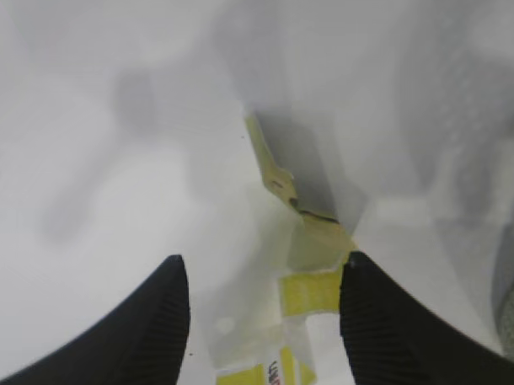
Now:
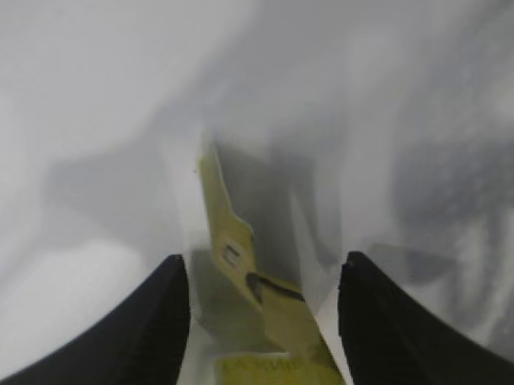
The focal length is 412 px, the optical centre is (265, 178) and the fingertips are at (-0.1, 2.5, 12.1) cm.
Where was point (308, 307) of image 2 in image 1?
[343, 229]
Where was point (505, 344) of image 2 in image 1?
out of view
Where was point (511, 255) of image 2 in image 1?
[510, 168]
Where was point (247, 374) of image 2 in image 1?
[302, 282]
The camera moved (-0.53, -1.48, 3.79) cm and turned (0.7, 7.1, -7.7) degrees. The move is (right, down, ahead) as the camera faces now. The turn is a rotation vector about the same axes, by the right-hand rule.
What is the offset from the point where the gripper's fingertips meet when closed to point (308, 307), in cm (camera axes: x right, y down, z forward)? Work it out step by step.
Match in image 1: (343, 229)
Lens distortion: small
Without the rotation = (343, 229) rotated by (-0.7, -7.1, 7.7) degrees = (284, 240)
Parallax in y = 240 - 307 = -67 px
Pixels from centre = 240 - 178 = 62 px
Depth = (focal length * move down - pixels from centre * move ahead) / parallax = (412 * (-1.48) - 62 * 3.79) / (-67) = (-609.76 - 234.98) / (-67) = -844.74 / (-67) = 12.6 cm
Right of the camera = (x - centre x) * depth / focal length = (308 - 265) * 12.6 / 412 = 1.3 cm
Down from the camera = (y - centre y) * depth / focal length = (307 - 178) * 12.6 / 412 = 3.9 cm
Offset = (right, down, depth) - fingertips = (1.3, 3.9, 12.6) - (-0.1, 2.5, 12.1) = (1.4, 1.4, 0.5) cm
Between the fingers? maybe
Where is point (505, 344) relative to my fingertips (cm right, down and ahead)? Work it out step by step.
Match in image 1: out of view, so can't triangulate
Depth by eye ~ 13.7 cm
Right of the camera = (x - centre x) * depth / focal length = (505 - 265) * 13.7 / 412 = 8.0 cm
Down from the camera = (y - centre y) * depth / focal length = (344 - 178) * 13.7 / 412 = 5.5 cm
Offset = (right, down, depth) - fingertips = (8.0, 5.5, 13.7) - (-0.1, 2.5, 12.1) = (8.1, 3.0, 1.6) cm
Between the fingers? no
